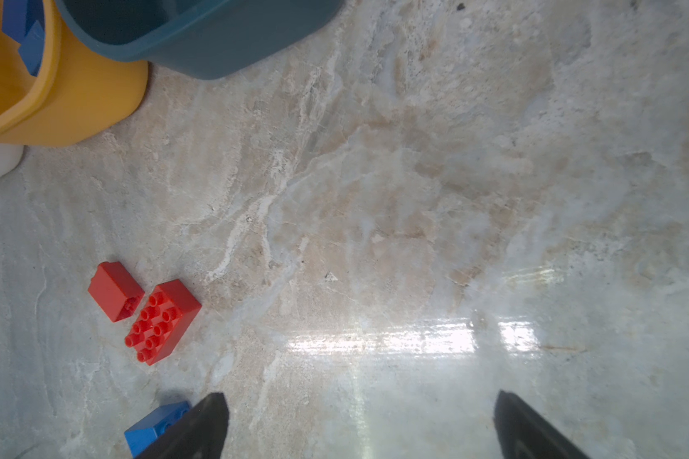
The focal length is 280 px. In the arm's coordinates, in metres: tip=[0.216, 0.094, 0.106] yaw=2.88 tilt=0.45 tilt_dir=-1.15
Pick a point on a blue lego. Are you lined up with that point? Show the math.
Blue lego: pixel (145, 431)
Where the gripper would land: (401, 312)
Offset right in the picture ~ -0.203 m
Offset up in the picture ~ -0.104 m
Picture right, in the arm's axes = (cos(yaw), sin(yaw)) = (cos(2.88), sin(2.88)) = (-0.966, 0.259)
Picture up, in the arm's axes = (-sin(yaw), cos(yaw)) = (-0.259, -0.966)
Move = offset right * picture right + offset up * picture up = -0.203 * (-0.966, 0.259) + (-0.104) * (-0.259, -0.966) = (0.223, 0.048) m
Goal = tip + move = (0.216, 0.094) + (0.223, 0.048) = (0.439, 0.142) m
Length of the move = sqrt(0.223**2 + 0.048**2) = 0.228 m
Lined up (within 0.02 m)? 0.228 >= 0.02, so no
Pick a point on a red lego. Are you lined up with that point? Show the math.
Red lego: pixel (170, 310)
Where the gripper would land: (401, 312)
Offset right in the picture ~ -0.174 m
Offset up in the picture ~ -0.007 m
Picture right, in the arm's axes = (cos(yaw), sin(yaw)) = (cos(2.88), sin(2.88)) = (-0.966, 0.259)
Picture up, in the arm's axes = (-sin(yaw), cos(yaw)) = (-0.259, -0.966)
Move = offset right * picture right + offset up * picture up = -0.174 * (-0.966, 0.259) + (-0.007) * (-0.259, -0.966) = (0.170, -0.038) m
Goal = tip + move = (0.216, 0.094) + (0.170, -0.038) = (0.386, 0.056) m
Length of the move = sqrt(0.170**2 + (-0.038)**2) = 0.174 m
Lined up (within 0.02 m)? 0.174 >= 0.02, so no
